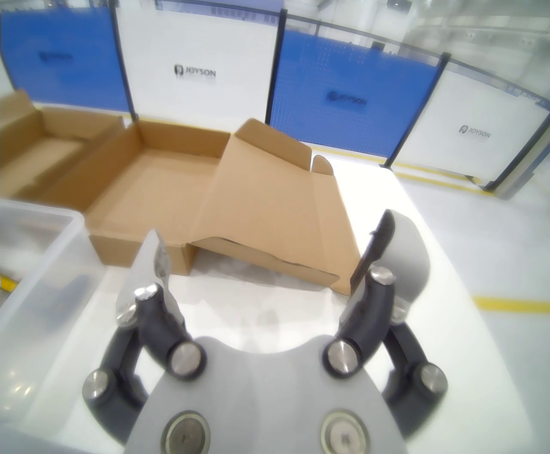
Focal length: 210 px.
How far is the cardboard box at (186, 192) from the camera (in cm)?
35.9
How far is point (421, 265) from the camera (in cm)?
7.2
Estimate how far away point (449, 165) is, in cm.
256.5
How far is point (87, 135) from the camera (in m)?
0.47
